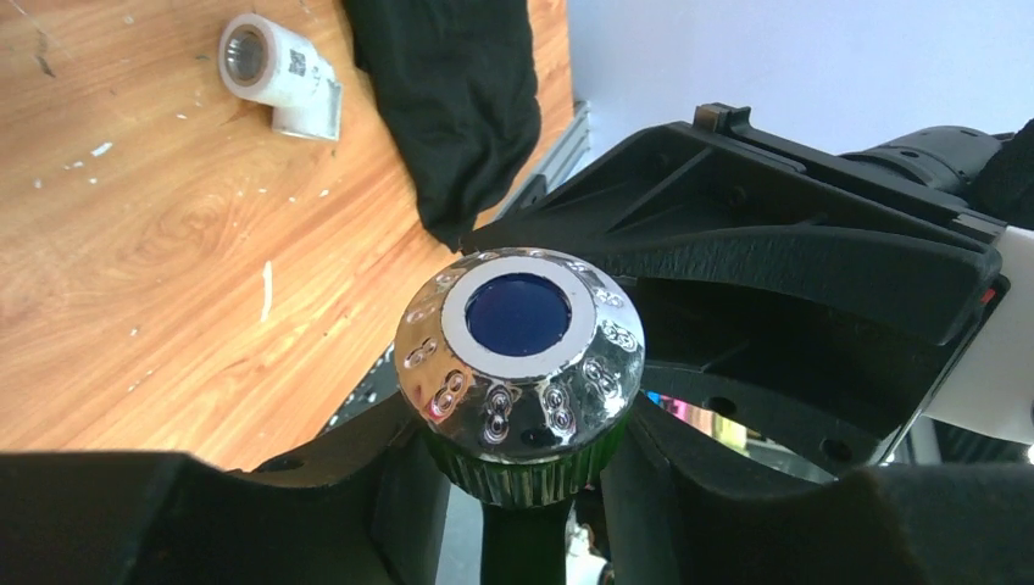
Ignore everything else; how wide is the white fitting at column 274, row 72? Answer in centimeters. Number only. 3.6
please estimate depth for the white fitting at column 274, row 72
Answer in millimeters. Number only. 238
